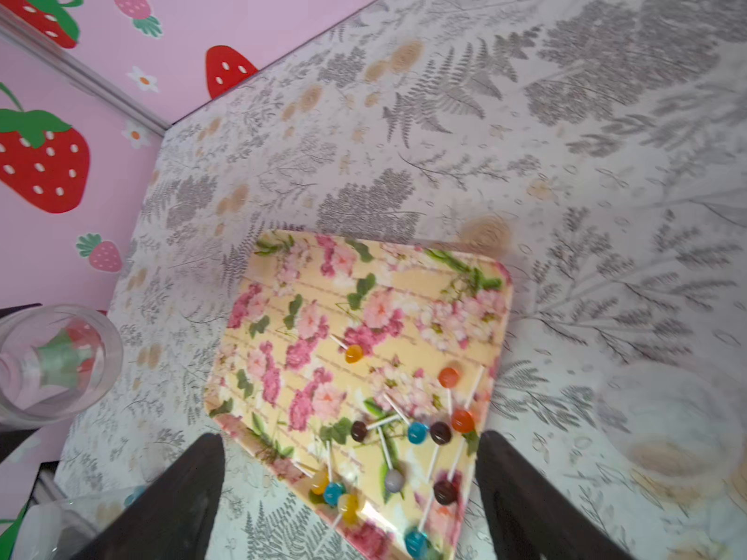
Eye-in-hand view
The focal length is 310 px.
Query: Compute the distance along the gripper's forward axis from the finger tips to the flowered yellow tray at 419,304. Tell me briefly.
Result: The approach-axis offset between the TCP and the flowered yellow tray at 419,304 is 16.5 cm.
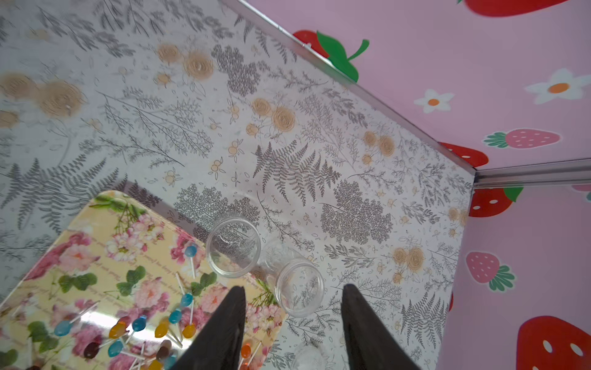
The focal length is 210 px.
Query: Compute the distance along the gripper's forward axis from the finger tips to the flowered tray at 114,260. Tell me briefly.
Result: The approach-axis offset between the TCP and the flowered tray at 114,260 is 12.9 cm.
